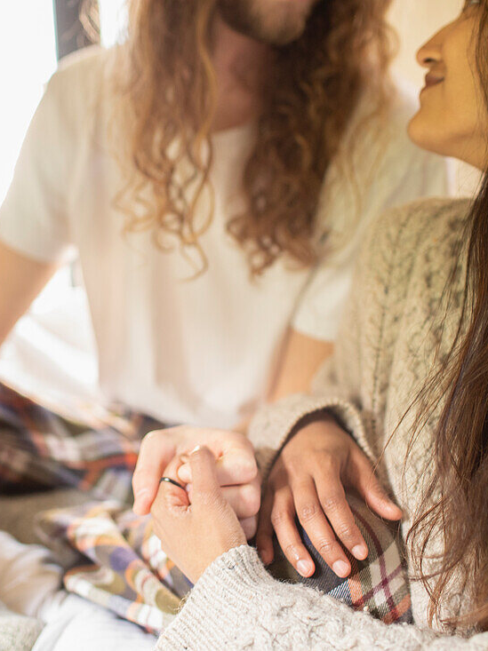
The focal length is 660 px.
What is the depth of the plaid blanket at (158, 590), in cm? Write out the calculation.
Opposite edges: (63, 574), (407, 571)
Physical size ≈ 28.9 cm
Apparent size = sqrt((407 - 63)^2 + (574 - 571)^2) = 344 px
Distance from the camera = focal length * physical size / apparent size = 660 * 28.9 / 344 = 55.4 cm
